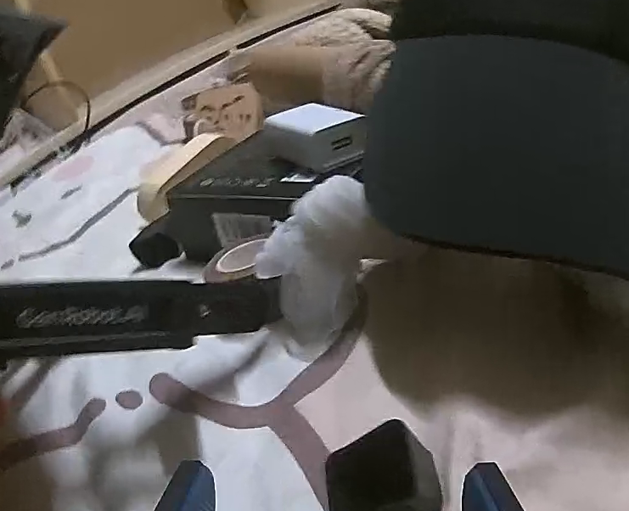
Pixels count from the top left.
range to pixel x=294, y=394 (centimeters) ... 18.1
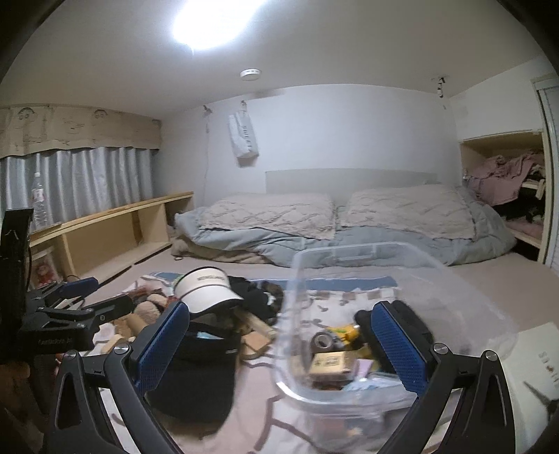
range to pixel x=141, y=214 (centimeters) ... 118.2
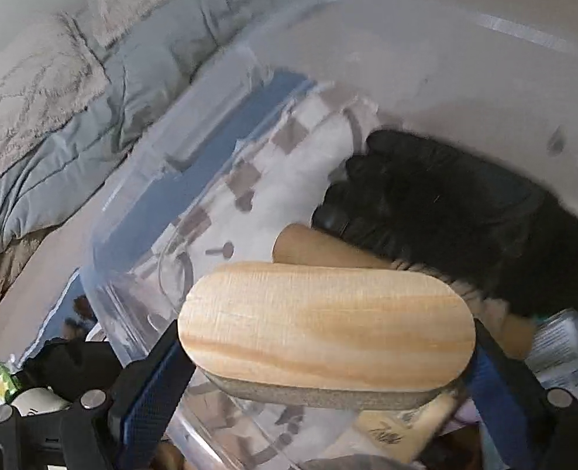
range to pixel x=128, y=431 (centimeters) ... 6.9
